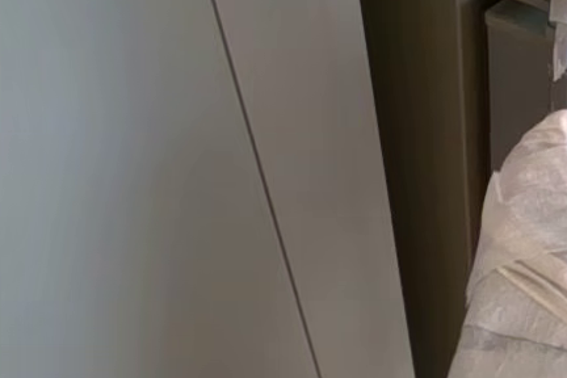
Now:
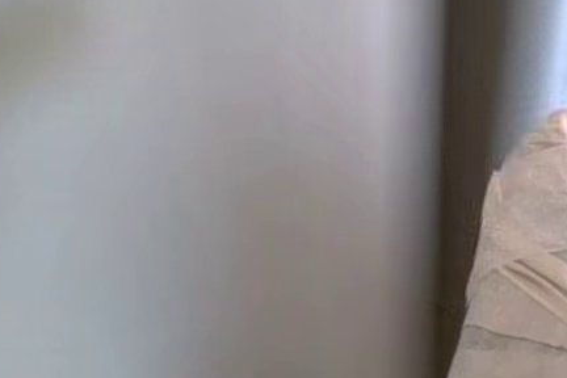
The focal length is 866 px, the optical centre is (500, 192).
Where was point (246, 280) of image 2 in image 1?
out of view
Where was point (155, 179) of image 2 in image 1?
out of view
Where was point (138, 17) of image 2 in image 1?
out of view
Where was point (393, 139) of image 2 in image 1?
out of view
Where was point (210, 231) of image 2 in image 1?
out of view
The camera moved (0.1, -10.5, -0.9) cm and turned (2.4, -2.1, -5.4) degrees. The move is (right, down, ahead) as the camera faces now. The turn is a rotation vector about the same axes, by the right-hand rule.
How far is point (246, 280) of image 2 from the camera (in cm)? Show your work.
Same point in image 1: out of view, so can't triangulate
Depth ~ 29.9 cm
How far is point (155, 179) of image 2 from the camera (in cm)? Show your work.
Same point in image 1: out of view, so can't triangulate
Depth ~ 24.7 cm
